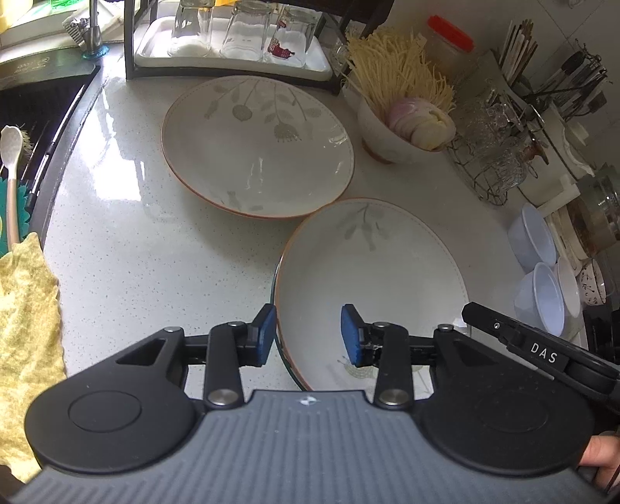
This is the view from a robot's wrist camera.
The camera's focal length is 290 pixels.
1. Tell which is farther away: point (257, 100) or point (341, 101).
point (341, 101)
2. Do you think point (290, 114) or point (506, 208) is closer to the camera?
point (290, 114)
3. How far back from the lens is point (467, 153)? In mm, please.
398
